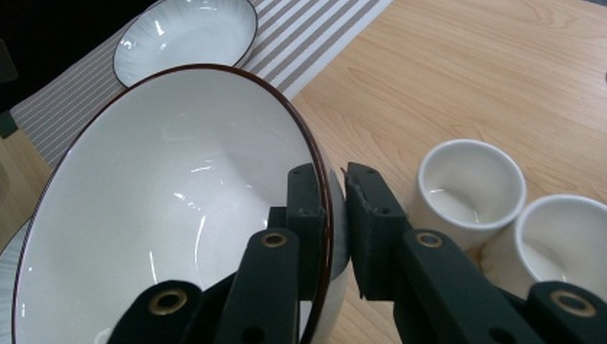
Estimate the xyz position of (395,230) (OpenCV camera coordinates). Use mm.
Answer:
(22, 14, 76)

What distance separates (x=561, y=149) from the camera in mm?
264

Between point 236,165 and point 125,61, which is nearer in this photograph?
point 236,165

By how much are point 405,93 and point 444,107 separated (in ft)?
0.131

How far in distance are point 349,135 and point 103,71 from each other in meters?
0.341

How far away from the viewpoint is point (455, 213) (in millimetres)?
248

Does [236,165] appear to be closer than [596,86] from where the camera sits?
Yes

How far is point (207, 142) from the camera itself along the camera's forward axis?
13.1 cm

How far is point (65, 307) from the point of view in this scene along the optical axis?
13.2cm

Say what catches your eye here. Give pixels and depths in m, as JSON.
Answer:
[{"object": "cups", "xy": [468, 188], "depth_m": 0.236}]

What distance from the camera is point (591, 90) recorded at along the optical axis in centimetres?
28.4

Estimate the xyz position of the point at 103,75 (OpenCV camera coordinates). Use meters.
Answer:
(-0.262, -0.126, 0.407)

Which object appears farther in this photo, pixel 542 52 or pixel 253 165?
pixel 542 52

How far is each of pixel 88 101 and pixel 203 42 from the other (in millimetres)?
160

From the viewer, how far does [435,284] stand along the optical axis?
0.057 metres

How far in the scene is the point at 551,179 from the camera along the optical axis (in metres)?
0.253

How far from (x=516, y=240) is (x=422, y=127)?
145mm

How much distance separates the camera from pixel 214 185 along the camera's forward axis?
0.470ft
